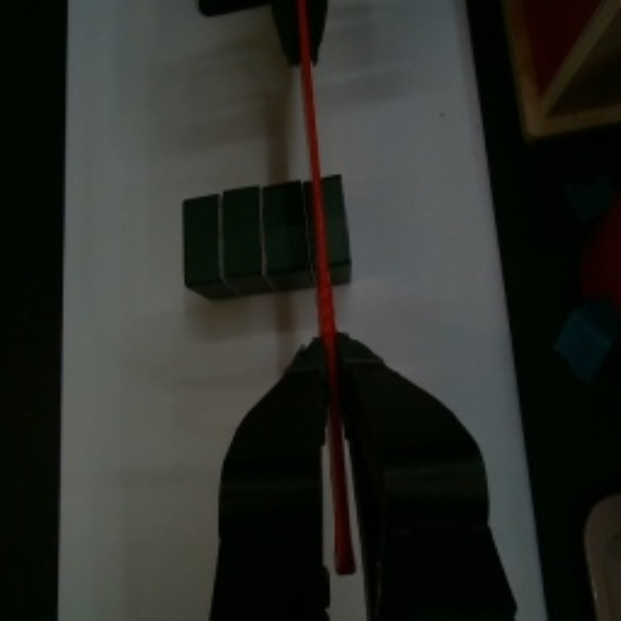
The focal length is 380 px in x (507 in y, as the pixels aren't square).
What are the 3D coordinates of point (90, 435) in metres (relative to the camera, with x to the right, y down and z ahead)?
(-0.124, 0.052, 0.211)

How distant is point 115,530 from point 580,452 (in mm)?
243

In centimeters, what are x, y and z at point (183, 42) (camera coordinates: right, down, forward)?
(-8.2, -12.6, 23.6)

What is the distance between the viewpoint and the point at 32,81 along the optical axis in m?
0.243

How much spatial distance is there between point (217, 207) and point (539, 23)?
180mm

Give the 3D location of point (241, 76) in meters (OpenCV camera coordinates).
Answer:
(-0.043, -0.107, 0.229)

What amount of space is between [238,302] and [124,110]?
0.392 ft

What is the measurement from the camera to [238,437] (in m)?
0.082

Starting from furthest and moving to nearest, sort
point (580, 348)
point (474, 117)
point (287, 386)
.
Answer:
point (474, 117), point (580, 348), point (287, 386)

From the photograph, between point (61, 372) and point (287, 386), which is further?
point (61, 372)

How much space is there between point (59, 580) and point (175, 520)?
68 mm

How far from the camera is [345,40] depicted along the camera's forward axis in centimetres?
22.5

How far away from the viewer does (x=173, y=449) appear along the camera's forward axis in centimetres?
20.6

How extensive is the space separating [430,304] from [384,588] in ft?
0.476

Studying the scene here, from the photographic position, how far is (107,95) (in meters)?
0.237

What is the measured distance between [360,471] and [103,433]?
0.166 meters

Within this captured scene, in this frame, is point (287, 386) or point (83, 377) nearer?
point (287, 386)

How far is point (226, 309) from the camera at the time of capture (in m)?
0.212

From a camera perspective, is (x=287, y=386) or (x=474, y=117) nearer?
(x=287, y=386)

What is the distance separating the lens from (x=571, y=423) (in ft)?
0.614

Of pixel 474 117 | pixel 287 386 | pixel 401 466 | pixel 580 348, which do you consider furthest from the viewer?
pixel 474 117

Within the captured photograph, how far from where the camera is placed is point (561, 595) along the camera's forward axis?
179mm

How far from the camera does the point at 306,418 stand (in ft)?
0.288
